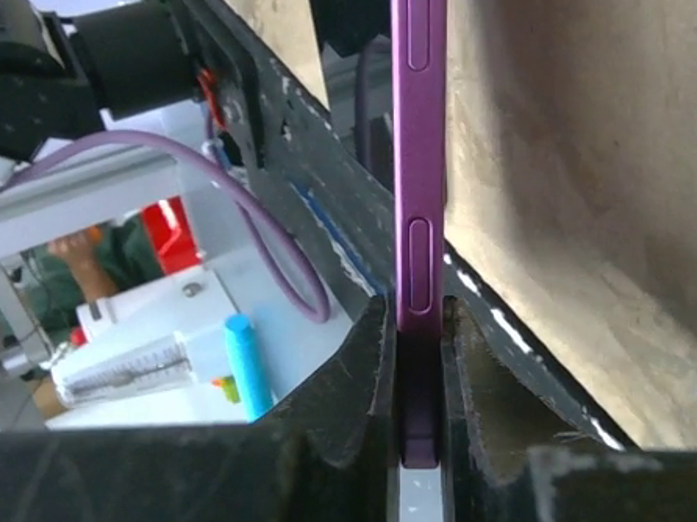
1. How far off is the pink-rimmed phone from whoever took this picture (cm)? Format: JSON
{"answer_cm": 11.3}
